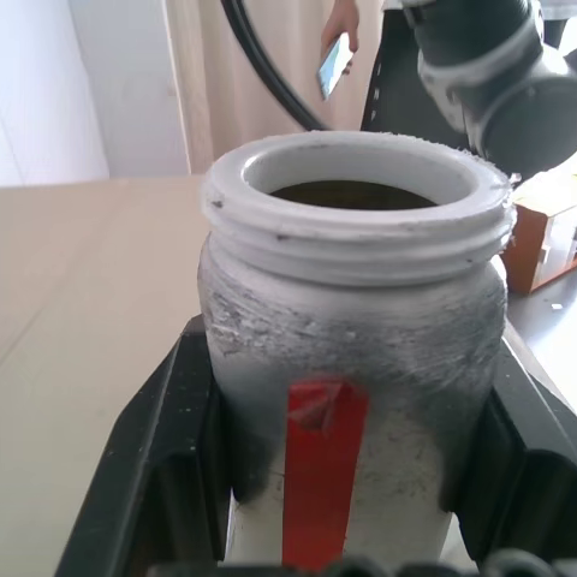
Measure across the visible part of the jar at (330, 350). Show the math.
Actual size: about 3.8 cm
Endpoints: (209, 348), (495, 353)
Size in pixels = sqrt((495 - 209)^2 + (353 - 348)^2) = 286 px
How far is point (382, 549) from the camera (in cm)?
7.2
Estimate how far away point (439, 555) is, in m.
0.082
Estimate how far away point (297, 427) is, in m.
0.058
